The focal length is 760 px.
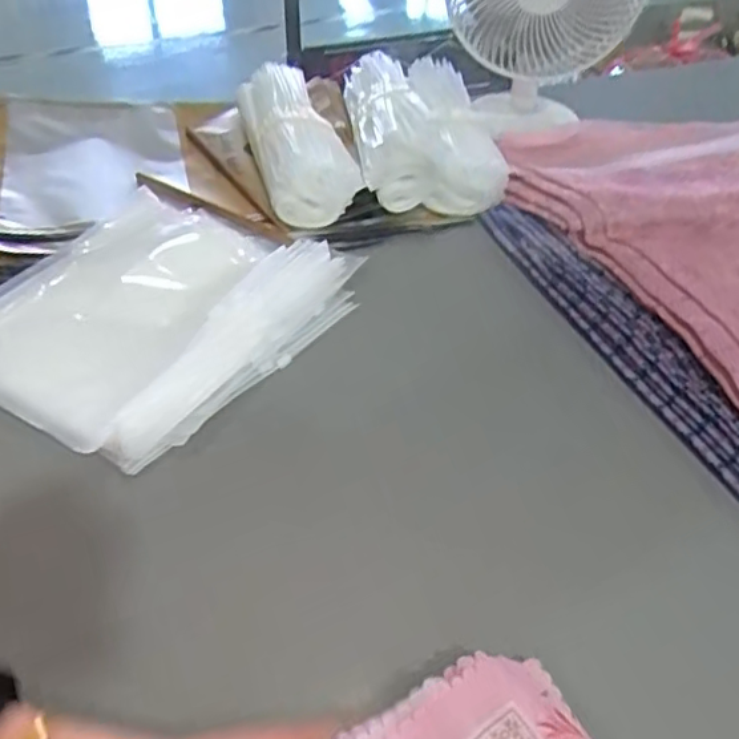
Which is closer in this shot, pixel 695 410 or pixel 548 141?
pixel 695 410

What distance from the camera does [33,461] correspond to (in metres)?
0.505

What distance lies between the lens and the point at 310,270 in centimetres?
59.1

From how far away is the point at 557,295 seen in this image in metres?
0.619

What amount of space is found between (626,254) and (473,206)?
167mm

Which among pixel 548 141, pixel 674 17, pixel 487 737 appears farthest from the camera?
pixel 674 17

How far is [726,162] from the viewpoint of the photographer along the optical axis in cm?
73.7

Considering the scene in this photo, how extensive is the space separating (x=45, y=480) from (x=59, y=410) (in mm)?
47

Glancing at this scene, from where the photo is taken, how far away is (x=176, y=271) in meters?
0.625

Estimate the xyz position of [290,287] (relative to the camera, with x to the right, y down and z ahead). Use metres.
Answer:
(-0.060, -0.062, 0.575)

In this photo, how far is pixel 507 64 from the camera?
77.5 centimetres

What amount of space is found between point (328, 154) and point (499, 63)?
0.238 meters

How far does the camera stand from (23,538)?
47.4cm

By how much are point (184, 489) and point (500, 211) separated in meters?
0.390

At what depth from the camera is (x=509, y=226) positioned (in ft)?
2.253

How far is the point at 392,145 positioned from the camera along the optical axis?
2.133 feet

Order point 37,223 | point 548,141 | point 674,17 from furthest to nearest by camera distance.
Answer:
point 674,17 > point 548,141 > point 37,223

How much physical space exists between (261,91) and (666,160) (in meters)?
0.425

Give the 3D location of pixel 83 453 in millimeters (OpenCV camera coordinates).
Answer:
(-188, 55, 497)

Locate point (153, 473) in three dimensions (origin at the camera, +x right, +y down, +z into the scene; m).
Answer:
(-0.145, 0.070, 0.507)

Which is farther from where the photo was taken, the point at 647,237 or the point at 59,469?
the point at 647,237

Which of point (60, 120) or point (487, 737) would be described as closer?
point (487, 737)

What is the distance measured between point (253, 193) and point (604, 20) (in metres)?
0.371
